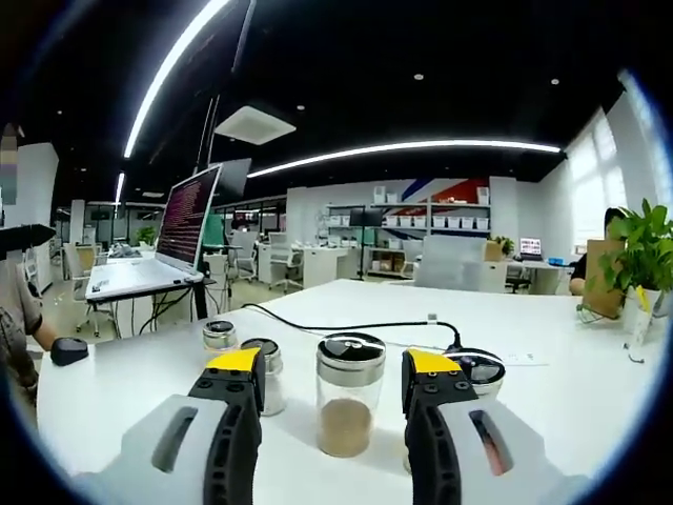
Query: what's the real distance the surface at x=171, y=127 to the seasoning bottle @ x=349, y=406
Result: Approximately 69 centimeters
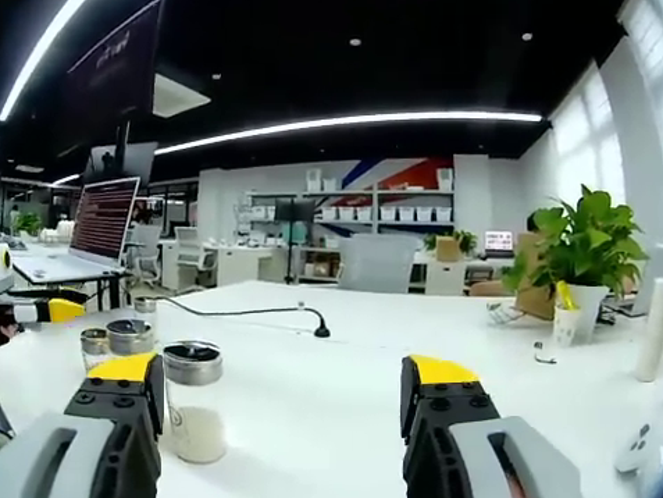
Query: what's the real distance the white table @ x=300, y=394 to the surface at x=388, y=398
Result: Approximately 13 centimeters
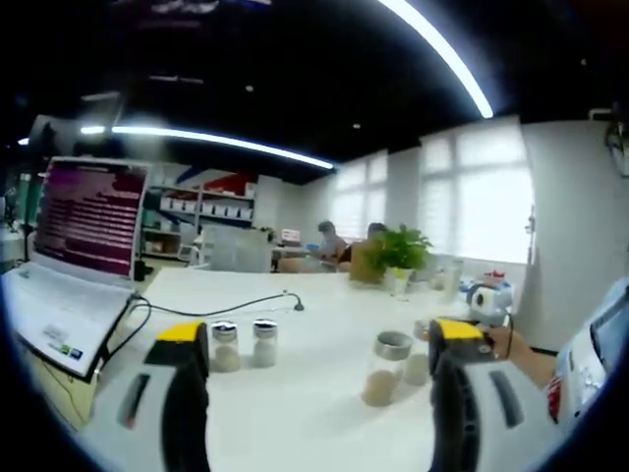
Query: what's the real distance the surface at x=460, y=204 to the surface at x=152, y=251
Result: Approximately 613 centimeters
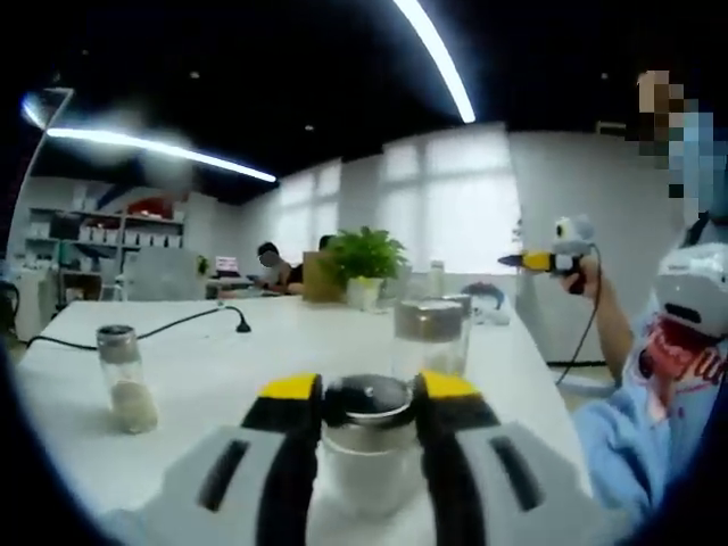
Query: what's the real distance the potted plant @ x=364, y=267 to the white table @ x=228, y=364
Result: Approximately 79 centimeters
